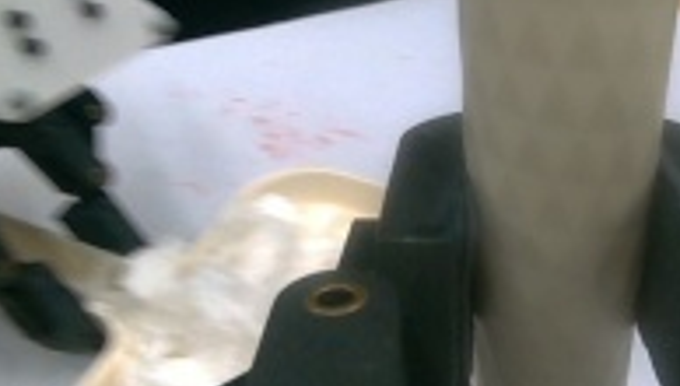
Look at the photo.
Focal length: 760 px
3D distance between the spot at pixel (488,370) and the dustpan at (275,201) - 8.7 inches.
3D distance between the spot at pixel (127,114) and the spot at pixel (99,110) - 4.7 inches.
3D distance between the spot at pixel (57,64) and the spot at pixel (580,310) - 6.3 inches.
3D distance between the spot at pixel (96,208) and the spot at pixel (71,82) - 3.3 inches.
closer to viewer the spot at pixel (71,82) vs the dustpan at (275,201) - The spot at pixel (71,82).
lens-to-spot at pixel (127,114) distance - 15.9 inches.
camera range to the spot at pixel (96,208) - 11.2 inches.
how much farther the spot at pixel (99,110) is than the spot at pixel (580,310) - 7.8 inches.
